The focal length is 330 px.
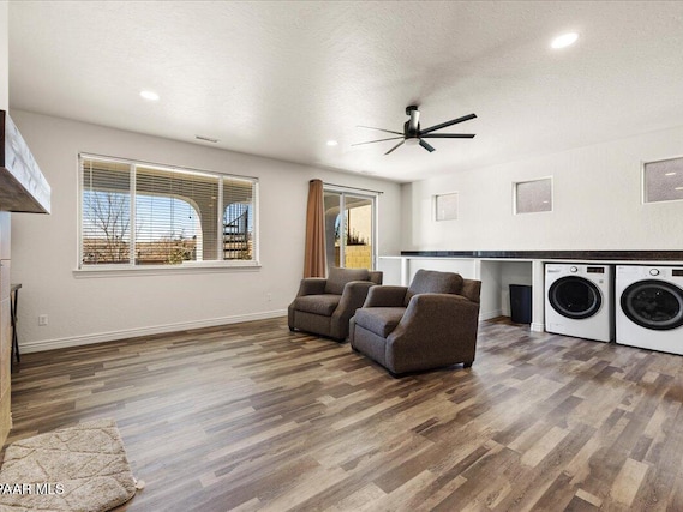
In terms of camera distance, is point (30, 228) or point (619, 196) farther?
point (619, 196)

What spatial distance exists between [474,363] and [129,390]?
9.76 feet

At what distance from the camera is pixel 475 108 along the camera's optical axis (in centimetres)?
340

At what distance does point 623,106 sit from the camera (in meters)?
3.38

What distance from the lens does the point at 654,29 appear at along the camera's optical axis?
7.24 feet

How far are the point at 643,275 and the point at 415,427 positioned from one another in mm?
3378

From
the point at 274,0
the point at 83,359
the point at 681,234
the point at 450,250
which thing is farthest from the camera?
the point at 450,250

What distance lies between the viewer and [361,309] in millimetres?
3330

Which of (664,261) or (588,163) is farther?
(588,163)

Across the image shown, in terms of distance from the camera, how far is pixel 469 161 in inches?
212

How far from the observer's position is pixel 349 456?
169 centimetres

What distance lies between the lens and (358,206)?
21.9 ft

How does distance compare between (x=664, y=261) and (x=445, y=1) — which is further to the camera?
(x=664, y=261)

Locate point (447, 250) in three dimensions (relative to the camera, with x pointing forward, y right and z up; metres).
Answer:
(6.43, 2.04, 0.12)

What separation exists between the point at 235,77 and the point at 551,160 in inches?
183

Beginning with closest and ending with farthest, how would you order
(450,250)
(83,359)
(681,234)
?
1. (83,359)
2. (681,234)
3. (450,250)

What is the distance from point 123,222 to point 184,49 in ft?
8.03

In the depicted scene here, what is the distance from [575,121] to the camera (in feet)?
12.4

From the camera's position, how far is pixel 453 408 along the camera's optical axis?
2234mm

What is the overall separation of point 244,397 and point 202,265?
2575 mm

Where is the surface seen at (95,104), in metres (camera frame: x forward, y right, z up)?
(3.13, -2.45, 1.50)

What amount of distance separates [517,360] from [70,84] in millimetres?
4817

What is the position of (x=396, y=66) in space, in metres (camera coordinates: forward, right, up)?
(2.60, 0.43, 1.50)
